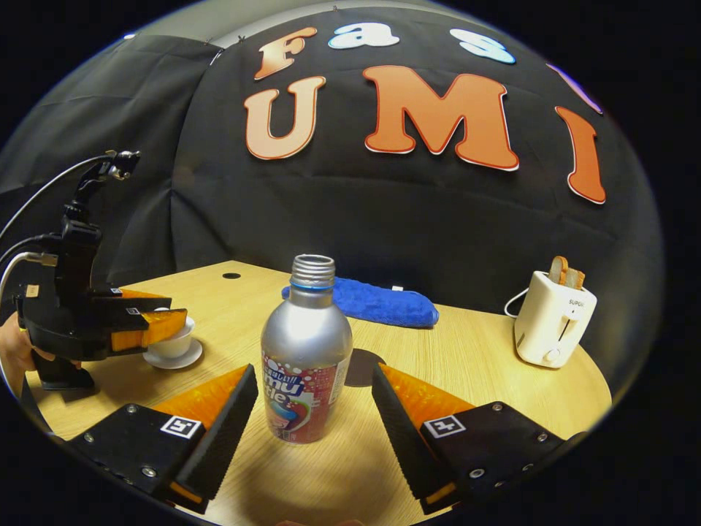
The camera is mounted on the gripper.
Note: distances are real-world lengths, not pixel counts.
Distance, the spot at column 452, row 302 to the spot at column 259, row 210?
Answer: Around 52.0 centimeters
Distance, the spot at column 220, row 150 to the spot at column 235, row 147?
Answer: Around 5.9 centimeters
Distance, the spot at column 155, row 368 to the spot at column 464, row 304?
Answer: Around 55.5 centimeters
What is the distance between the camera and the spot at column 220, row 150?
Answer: Around 52.8 centimeters
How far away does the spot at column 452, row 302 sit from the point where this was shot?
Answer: Around 46.3 centimeters
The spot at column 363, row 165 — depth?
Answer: Around 41.9 centimeters
